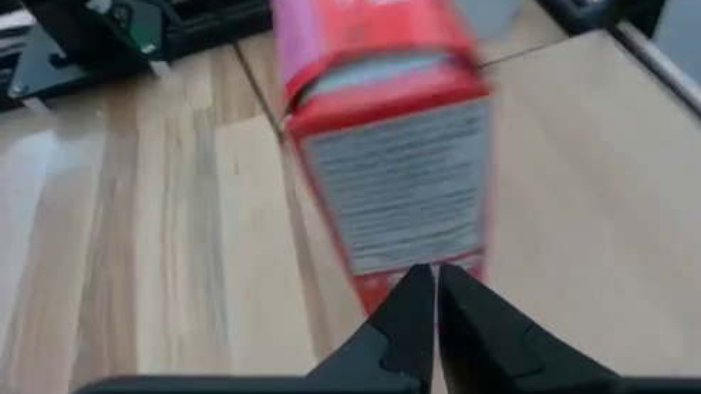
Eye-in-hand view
I want to know how far the surface at column 181, row 54 is from the surface at column 397, row 167.
The vector from the surface at column 181, row 54 to the surface at column 397, row 167 has a length of 36.9 cm.
At what distance from the camera does the surface at column 405, row 371 appear?
The range from the camera to the surface at column 405, row 371 is 5.9 cm.
Report the depth value at the surface at column 181, row 54.
The surface at column 181, row 54 lies at roughly 41.2 cm from the camera.
Say whether the surface at column 428, row 206 is located less than 8 cm from the camera that shot this. Yes or no?
No
By what amount is the surface at column 582, row 14 deeper than the surface at column 397, row 167?
Measured from the camera, the surface at column 582, row 14 sits behind the surface at column 397, row 167 by 21.4 cm.
Is the surface at column 673, row 17 farther from the camera than the surface at column 95, row 379, or is it the other way around?
Of the surface at column 673, row 17 and the surface at column 95, row 379, the more distant from the viewpoint is the surface at column 673, row 17.
